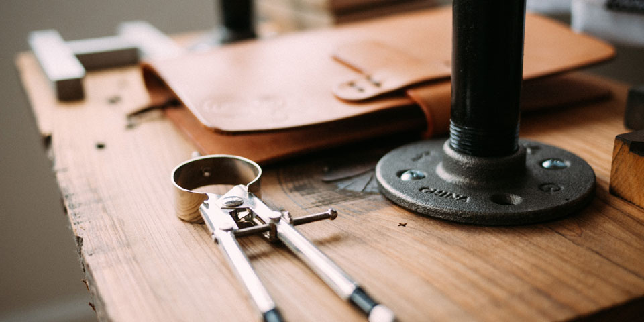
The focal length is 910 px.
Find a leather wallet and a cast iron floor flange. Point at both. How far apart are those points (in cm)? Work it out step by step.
Leather wallet: at (350, 84), depth: about 43.4 cm
Cast iron floor flange: at (486, 192), depth: about 36.3 cm
Difference across the image: about 7.1 cm
Depth difference = 43.4 - 36.3 = 7.1 cm
Total distance = sqrt(difference across the image^2 + depth difference^2) = sqrt(7.1^2 + 7.1^2) = 10.0 cm
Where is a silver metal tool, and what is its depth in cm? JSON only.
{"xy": [96, 54], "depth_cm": 58.9}
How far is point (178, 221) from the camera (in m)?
0.369
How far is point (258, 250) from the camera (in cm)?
34.8
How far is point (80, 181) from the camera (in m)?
0.407
